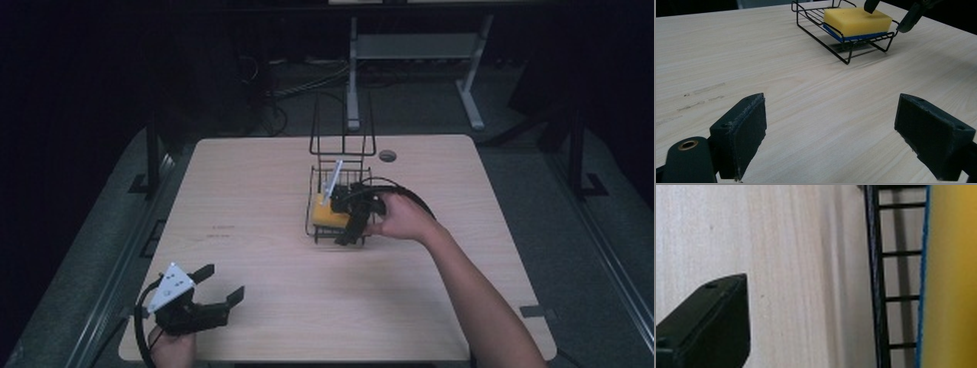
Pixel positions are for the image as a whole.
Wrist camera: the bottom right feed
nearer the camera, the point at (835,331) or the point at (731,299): The point at (731,299)
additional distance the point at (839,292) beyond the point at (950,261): 2.5in
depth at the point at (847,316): 6.8in
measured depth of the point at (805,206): 6.9in
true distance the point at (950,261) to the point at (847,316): 2.8in
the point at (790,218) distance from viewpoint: 6.9in
